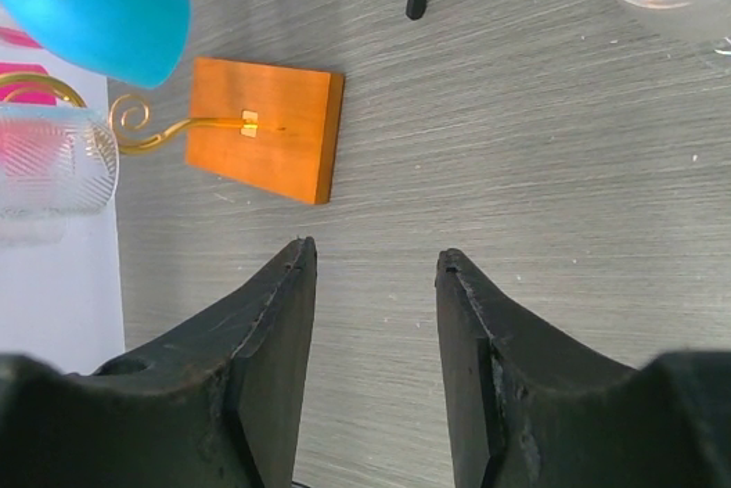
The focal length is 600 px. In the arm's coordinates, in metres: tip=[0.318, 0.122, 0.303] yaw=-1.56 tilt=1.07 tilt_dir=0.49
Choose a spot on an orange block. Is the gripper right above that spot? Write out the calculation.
Orange block: pixel (277, 160)
Spot straight below the gripper: (681, 219)
Offset right in the image ≈ -0.352 m
Offset up in the image ≈ 0.048 m
Image right, in the arm's axes = (cos(yaw), sin(yaw)) = (cos(-1.56), sin(-1.56)) = (0.011, -1.000)
Image up, in the arm's axes = (-sin(yaw), cos(yaw)) = (1.000, 0.011)
Move = offset right × image right + offset up × image up = -0.352 × (0.011, -1.000) + 0.048 × (1.000, 0.011) = (0.044, 0.353) m
New position = tip + move = (0.318, 0.122) + (0.044, 0.353) = (0.362, 0.475) m
Length of the move = √(0.044² + 0.353²) = 0.356 m
Lined up (within 0.02 m)? 0.356 ≥ 0.02, so no
